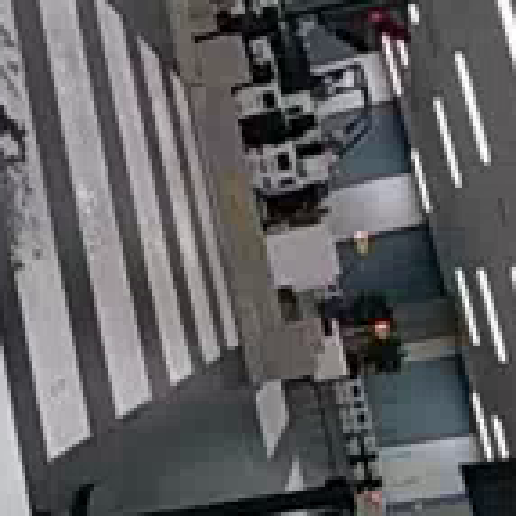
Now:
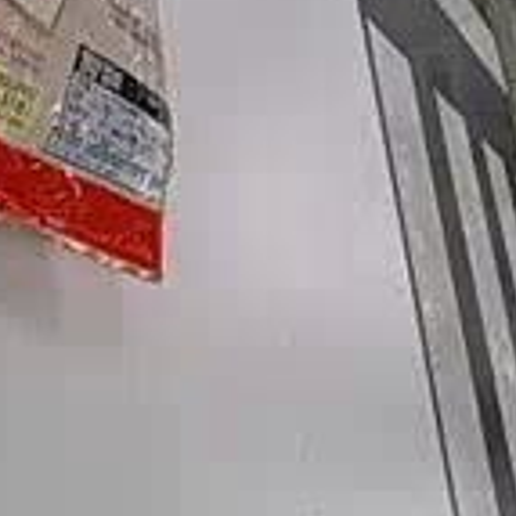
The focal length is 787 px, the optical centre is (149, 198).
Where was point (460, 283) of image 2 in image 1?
[113, 171]
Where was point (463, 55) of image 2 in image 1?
out of view
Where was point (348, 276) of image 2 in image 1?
out of view
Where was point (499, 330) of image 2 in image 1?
[150, 211]
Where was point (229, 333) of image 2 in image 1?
out of view
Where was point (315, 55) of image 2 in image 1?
out of view
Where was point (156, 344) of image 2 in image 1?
out of view
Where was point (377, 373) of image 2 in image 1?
out of view
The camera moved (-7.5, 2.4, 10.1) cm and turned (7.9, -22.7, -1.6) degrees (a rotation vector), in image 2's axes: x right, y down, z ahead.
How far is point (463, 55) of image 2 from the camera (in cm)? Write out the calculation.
In image 1: out of view, so can't triangulate
Depth by eye ≈ 519.4 cm
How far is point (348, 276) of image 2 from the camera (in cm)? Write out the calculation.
In image 1: out of view, so can't triangulate
Depth by eye ≈ 50.2 cm
